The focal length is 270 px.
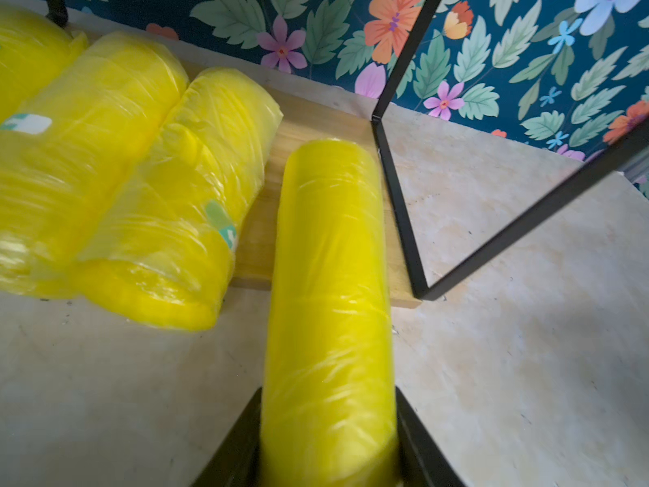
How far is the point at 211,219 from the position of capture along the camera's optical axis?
4.36 inches

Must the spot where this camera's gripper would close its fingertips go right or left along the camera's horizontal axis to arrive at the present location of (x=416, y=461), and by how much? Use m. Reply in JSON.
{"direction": "right", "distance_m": 0.020}

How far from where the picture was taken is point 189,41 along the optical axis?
1.051ft

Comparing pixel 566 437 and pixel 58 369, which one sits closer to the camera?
pixel 58 369

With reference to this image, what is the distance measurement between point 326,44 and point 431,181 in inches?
8.23

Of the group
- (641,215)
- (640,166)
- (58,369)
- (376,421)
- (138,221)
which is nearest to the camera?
(376,421)

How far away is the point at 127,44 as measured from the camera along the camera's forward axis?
0.152 meters

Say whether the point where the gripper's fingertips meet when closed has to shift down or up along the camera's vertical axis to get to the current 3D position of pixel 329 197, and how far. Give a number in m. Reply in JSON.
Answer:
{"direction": "up", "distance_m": 0.066}

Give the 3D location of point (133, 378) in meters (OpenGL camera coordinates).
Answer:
(-0.085, -0.056, -0.123)

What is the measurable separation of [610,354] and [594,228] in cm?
20.4

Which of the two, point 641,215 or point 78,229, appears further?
point 641,215

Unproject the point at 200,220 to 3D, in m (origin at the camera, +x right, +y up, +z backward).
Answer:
(-0.048, 0.008, -0.107)

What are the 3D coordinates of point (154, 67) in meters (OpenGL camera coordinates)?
(-0.093, 0.091, -0.153)

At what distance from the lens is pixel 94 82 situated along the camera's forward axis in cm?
13.0

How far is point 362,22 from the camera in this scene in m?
0.327

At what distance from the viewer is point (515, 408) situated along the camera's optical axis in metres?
0.171

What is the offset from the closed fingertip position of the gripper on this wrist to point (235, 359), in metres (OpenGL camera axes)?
(-0.048, -0.004, -0.044)

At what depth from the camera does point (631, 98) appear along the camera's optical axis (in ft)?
1.462

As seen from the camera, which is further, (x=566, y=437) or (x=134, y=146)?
(x=566, y=437)

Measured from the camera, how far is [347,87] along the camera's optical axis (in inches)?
15.05

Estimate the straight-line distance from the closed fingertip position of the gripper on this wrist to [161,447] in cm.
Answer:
7.7

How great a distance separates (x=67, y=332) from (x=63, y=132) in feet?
0.266

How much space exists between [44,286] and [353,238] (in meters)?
0.120

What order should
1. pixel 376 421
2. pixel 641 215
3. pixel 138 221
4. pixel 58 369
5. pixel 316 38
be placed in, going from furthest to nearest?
pixel 641 215
pixel 316 38
pixel 58 369
pixel 138 221
pixel 376 421

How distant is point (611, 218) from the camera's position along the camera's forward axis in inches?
15.38

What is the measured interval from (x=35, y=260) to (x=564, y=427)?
11.47 inches

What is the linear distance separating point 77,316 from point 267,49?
332 mm
